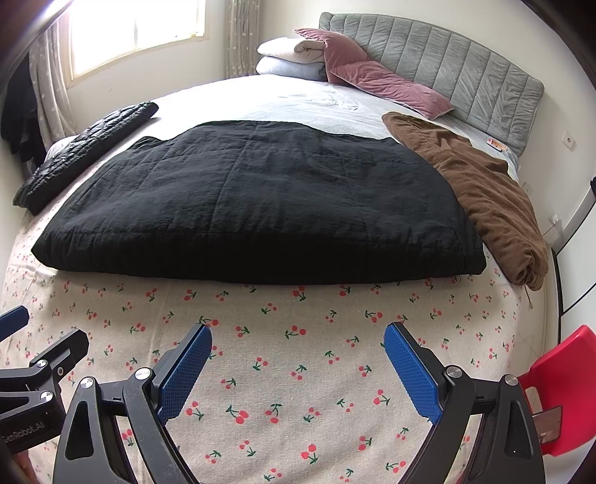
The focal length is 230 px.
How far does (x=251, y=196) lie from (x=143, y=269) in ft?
0.444

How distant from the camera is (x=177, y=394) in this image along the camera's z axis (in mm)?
71

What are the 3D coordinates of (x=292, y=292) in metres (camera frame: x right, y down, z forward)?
(-0.007, 0.031, 0.222)

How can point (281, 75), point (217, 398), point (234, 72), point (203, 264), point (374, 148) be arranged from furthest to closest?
point (234, 72) → point (281, 75) → point (374, 148) → point (203, 264) → point (217, 398)

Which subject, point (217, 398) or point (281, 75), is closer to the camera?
point (217, 398)

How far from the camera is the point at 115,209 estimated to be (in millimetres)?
196

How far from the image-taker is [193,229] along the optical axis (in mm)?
191

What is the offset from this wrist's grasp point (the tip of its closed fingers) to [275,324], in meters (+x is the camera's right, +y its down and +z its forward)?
(-0.023, 0.021, 0.071)

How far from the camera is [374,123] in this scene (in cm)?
58.3

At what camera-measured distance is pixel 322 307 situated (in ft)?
0.705

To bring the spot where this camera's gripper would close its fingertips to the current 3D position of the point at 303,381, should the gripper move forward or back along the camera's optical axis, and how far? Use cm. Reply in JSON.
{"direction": "forward", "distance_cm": 4.2}

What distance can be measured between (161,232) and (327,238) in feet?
0.507

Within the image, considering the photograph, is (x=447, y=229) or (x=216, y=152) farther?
(x=216, y=152)

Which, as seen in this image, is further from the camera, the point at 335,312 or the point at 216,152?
the point at 216,152

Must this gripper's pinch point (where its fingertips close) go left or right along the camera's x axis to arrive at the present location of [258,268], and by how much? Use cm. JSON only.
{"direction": "left", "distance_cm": 3.8}

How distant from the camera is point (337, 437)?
14.1 cm

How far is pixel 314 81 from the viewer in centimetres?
104.1

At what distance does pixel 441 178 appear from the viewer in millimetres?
288

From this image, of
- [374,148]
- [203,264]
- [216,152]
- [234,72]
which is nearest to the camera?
[203,264]

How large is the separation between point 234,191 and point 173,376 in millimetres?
190

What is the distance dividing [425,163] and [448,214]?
133 millimetres

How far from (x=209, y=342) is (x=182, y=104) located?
37.84 inches

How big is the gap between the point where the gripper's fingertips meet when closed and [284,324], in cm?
7.6

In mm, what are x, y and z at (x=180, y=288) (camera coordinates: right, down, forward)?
(-120, 28, 210)

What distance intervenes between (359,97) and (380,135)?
0.545 meters

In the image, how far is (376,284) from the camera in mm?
236

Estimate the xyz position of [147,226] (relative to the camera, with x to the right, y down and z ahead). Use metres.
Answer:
(-0.147, -0.034, 0.186)
